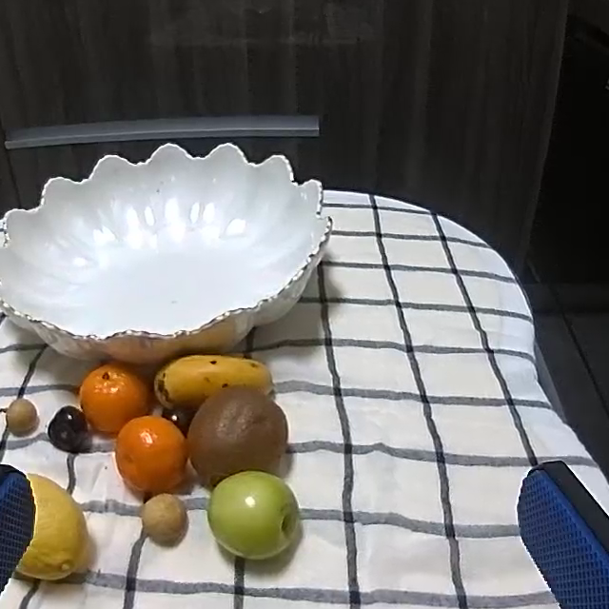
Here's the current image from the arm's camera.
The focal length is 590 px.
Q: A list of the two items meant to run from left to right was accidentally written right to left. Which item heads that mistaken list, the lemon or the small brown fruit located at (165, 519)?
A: The small brown fruit
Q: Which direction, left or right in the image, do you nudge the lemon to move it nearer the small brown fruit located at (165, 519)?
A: Right
